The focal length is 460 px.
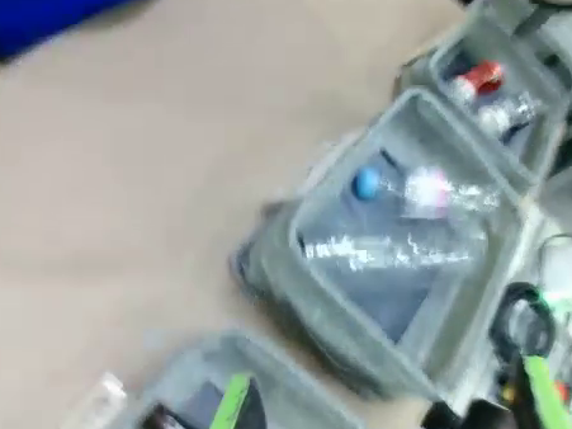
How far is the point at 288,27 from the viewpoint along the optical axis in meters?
0.59

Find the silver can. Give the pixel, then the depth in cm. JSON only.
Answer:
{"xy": [511, 113], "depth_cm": 64.5}

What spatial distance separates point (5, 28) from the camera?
420mm

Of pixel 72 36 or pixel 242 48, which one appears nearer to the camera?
pixel 72 36

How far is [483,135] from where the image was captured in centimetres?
54.2

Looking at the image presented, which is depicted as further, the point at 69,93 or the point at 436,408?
the point at 436,408

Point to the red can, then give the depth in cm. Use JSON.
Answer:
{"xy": [481, 76], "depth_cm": 63.8}

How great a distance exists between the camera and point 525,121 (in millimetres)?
682

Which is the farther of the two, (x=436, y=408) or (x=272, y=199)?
(x=436, y=408)

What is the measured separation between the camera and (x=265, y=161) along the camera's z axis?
49.5 cm

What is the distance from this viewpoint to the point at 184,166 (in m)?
0.46

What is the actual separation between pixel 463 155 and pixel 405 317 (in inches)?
8.18

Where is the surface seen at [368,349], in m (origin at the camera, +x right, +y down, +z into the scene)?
(0.068, 0.111, 0.364)

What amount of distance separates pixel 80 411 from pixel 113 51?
1.229ft

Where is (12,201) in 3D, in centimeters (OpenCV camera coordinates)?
(-25.2, -1.7, 37.3)

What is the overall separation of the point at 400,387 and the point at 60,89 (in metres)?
0.45

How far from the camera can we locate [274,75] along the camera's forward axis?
0.55m

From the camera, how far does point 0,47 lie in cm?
43.8

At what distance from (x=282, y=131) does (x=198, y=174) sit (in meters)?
0.12
